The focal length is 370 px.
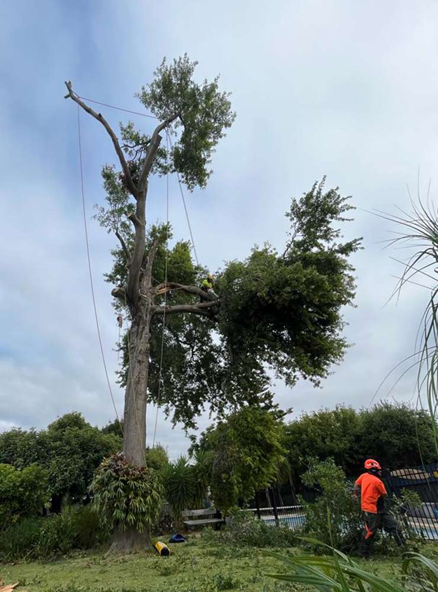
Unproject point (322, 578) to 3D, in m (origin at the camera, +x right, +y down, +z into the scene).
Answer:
(0.31, 0.84, 1.09)

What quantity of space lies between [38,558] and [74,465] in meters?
6.44

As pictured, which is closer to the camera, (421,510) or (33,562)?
(421,510)

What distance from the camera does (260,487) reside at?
974 cm

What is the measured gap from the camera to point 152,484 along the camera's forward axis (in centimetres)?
839

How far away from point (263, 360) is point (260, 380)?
2.69 feet

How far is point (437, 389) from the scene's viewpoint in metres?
1.30

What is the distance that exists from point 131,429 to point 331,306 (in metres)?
7.03

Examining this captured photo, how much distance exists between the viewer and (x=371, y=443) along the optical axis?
1934cm

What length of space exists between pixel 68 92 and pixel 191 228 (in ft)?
18.3

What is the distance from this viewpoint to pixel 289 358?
12.8m

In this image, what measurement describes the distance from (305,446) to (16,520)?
1627 centimetres

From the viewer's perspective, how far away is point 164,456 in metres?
22.1

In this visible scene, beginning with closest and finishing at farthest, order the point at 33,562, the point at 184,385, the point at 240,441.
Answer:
1. the point at 33,562
2. the point at 240,441
3. the point at 184,385

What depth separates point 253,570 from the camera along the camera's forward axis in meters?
4.73

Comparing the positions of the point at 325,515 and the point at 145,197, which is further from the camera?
the point at 145,197

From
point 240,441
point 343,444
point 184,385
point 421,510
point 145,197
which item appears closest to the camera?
point 421,510

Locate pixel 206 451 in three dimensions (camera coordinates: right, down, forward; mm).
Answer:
(-419, 5380, 12750)

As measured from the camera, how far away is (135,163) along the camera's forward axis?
531 inches

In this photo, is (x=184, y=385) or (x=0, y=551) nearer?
(x=0, y=551)

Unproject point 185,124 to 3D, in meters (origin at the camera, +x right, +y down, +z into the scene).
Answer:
(-1.21, -6.22, 13.37)

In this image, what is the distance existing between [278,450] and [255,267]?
218 inches

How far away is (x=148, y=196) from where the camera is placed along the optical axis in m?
12.4
